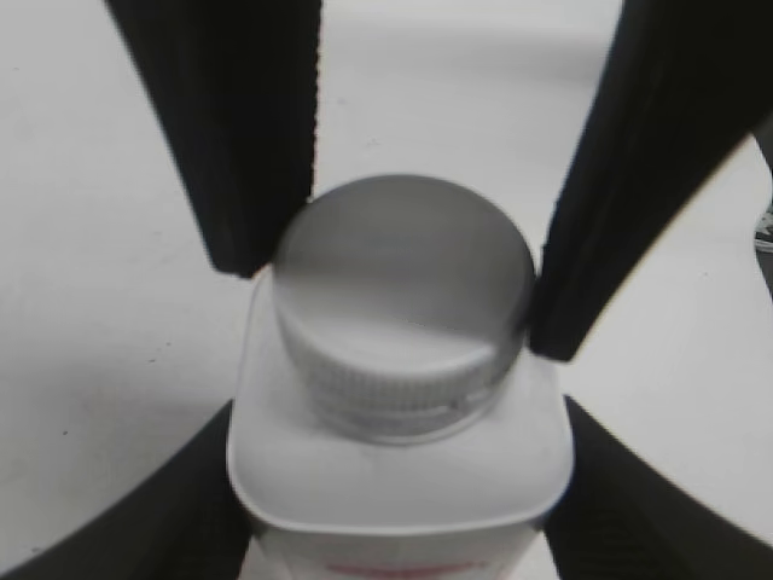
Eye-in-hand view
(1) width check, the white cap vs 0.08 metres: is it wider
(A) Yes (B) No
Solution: B
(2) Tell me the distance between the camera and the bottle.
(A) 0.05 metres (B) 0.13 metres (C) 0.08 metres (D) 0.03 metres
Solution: C
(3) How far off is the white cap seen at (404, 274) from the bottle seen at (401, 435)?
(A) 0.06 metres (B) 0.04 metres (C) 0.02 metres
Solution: C
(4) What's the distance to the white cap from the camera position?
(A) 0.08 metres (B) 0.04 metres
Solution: A
